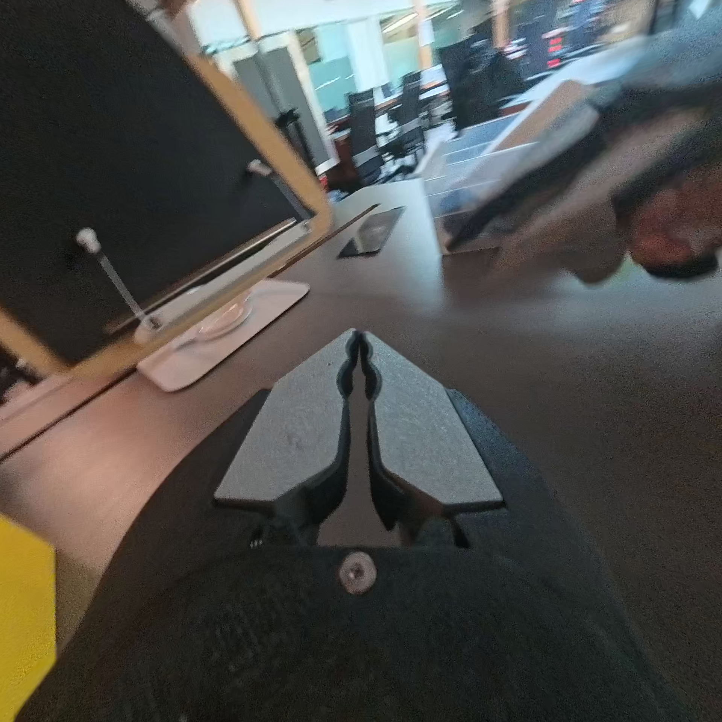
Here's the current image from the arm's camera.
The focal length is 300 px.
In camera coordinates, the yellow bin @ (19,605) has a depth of 7 inches.
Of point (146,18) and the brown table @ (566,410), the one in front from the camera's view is the brown table @ (566,410).
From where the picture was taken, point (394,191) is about 28 inches away.
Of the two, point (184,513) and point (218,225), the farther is point (218,225).
